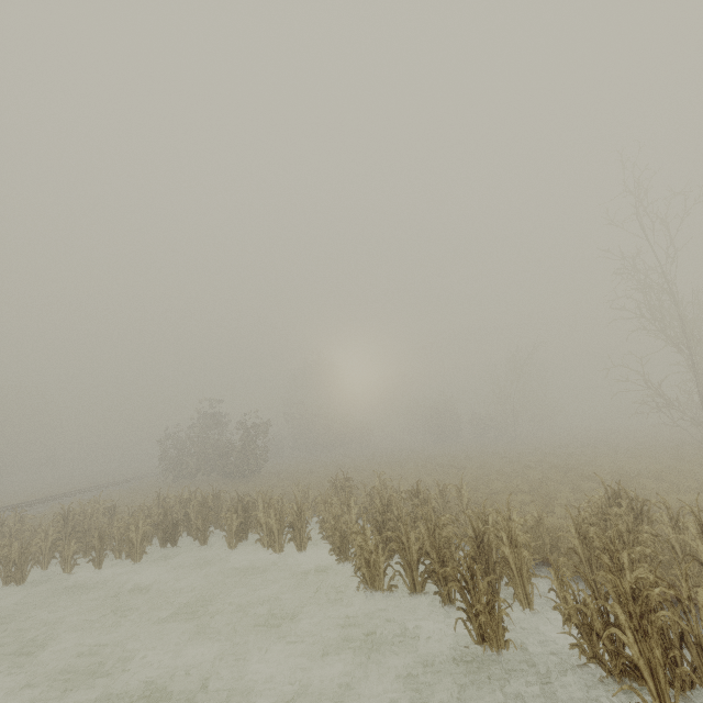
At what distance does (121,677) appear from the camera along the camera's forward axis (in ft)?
22.0

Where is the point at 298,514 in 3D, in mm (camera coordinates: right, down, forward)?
(-1751, 5362, 11555)

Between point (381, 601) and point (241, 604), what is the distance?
3.73 metres

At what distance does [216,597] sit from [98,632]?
8.65ft

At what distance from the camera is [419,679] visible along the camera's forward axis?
5785 millimetres

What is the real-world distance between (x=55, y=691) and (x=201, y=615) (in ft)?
9.22

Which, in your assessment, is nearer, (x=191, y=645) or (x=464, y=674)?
(x=464, y=674)

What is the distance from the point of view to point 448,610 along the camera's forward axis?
714 centimetres

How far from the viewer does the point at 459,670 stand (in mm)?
5812

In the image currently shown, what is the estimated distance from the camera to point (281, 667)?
660 cm

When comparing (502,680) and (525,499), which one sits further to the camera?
(525,499)

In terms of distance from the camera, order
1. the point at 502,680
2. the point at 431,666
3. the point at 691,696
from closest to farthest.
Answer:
the point at 691,696
the point at 502,680
the point at 431,666

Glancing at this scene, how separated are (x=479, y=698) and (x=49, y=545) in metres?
14.3

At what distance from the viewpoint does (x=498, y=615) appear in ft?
18.5

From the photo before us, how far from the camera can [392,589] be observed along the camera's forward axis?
8750mm

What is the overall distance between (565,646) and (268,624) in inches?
237

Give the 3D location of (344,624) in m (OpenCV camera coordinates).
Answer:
(-0.16, 5.98, 7.70)

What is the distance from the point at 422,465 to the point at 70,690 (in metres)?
21.0

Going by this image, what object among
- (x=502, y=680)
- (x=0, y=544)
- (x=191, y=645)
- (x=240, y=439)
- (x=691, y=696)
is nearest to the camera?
(x=691, y=696)

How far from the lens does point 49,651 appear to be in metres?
7.69

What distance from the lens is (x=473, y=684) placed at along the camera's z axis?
5.46m

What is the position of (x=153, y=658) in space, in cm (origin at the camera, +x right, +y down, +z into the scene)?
(-406, 628, 719)

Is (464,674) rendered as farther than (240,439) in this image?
No
